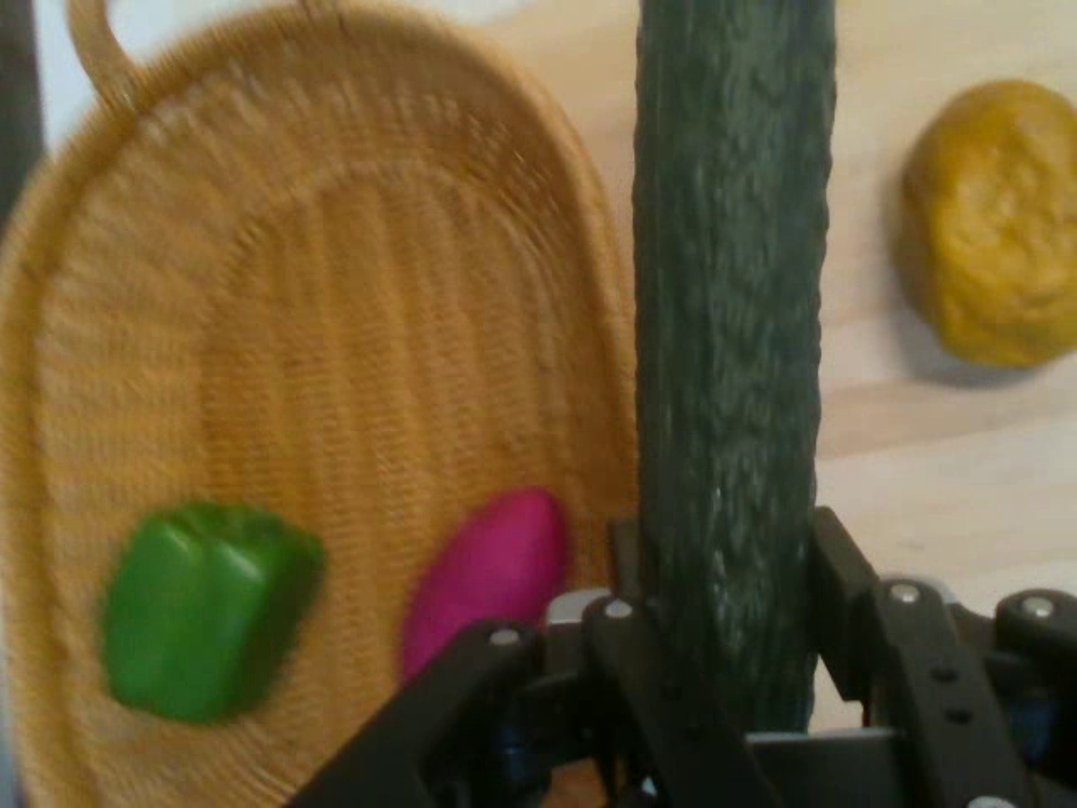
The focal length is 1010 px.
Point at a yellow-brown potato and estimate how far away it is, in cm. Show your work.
Pixel: (995, 221)
Endpoints: (982, 83), (982, 364)
Size in pixels = 364 - 83 = 281 px
Real size ≈ 9.0 cm
Distance = focal length * real size / size in pixels = 1010 * 9.0 / 281 = 32.3 cm
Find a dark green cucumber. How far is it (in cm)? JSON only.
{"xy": [736, 320], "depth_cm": 15.2}
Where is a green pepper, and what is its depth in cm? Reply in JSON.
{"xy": [207, 608], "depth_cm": 35.7}
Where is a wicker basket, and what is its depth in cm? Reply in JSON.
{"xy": [337, 271], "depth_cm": 42.3}
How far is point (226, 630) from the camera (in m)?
0.36
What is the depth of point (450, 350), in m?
0.40
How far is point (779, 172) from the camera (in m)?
0.15
